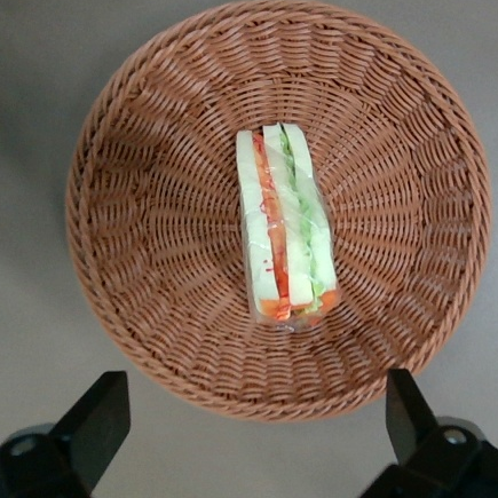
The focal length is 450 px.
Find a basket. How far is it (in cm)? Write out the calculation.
Pixel: (246, 65)
Edges: (66, 210), (489, 210)
Size in the image = 489 − 66 = 423 px
Real size ≈ 28.9 cm
Depth = focal length × real size / size in the image = 450 × 28.9 / 423 = 30.7 cm
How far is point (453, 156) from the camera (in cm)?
31.0
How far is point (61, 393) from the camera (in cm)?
37.6
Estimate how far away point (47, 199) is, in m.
0.350
